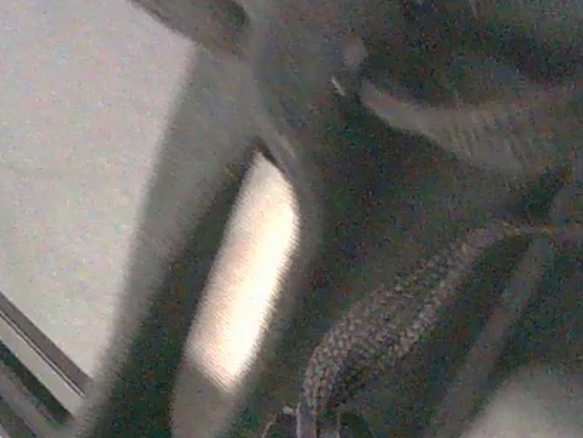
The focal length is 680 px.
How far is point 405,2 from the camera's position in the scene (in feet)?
0.332

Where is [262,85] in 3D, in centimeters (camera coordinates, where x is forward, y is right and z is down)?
(9.8, -0.4, -1.9)

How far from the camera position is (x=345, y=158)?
10.5 centimetres

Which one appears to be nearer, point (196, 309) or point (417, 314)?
point (417, 314)

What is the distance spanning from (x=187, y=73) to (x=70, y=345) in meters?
0.090

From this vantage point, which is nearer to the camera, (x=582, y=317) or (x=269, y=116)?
(x=269, y=116)

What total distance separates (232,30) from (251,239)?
0.231ft

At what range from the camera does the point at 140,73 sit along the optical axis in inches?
7.24

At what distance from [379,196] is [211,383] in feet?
0.287

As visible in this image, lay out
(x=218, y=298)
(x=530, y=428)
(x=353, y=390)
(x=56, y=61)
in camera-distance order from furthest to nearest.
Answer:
(x=56, y=61) > (x=218, y=298) > (x=530, y=428) > (x=353, y=390)

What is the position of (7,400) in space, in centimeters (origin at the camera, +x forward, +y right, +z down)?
(22.0, -9.2, 5.9)

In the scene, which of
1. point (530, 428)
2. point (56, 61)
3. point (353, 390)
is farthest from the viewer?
point (56, 61)

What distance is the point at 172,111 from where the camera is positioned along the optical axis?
17.6 centimetres

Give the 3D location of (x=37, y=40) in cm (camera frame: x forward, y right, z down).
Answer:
(20.7, -7.8, -5.5)

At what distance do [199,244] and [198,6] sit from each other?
3.24 inches

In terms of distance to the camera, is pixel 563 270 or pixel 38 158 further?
pixel 38 158

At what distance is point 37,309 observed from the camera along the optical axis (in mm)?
211

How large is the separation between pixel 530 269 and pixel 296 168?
5.1 centimetres

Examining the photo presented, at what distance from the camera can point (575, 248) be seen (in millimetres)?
119

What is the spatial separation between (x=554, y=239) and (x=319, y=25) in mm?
57

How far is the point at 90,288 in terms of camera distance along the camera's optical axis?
0.198 meters

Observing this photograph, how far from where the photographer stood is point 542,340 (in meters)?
0.125

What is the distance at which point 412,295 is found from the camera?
10.8 cm
